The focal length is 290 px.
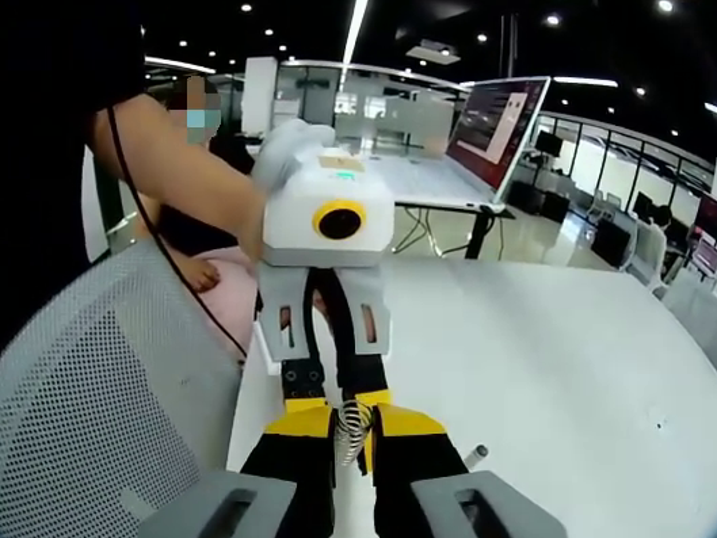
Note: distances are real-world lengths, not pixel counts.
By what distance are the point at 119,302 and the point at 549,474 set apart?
42.1 cm

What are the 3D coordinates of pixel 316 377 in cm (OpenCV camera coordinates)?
(-2.3, 5.9, 14.7)

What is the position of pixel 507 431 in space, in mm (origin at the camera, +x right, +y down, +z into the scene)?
(163, 172, 243)

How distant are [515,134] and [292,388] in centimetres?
48.3

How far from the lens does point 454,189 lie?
0.47m

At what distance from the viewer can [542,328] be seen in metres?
0.41

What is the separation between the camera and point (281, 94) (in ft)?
15.34

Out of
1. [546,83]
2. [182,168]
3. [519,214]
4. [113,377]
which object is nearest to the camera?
[113,377]

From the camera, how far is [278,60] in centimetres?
441.6

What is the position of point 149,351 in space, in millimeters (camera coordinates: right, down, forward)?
(-161, 62, 172)

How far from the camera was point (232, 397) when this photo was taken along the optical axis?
25.4 centimetres

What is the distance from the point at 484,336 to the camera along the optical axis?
14.92 inches

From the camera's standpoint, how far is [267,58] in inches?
167.67

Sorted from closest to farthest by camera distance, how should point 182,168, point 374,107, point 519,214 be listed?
point 182,168
point 519,214
point 374,107

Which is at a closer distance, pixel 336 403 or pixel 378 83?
pixel 336 403

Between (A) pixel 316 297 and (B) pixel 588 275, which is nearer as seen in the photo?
(A) pixel 316 297

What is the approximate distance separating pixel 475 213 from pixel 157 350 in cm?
46.5

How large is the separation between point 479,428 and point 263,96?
5915 millimetres

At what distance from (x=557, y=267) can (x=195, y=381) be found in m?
0.80

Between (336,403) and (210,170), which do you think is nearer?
(210,170)

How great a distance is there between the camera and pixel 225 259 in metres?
0.81

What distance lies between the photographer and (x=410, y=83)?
15.000 ft

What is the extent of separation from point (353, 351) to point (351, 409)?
1.86 inches
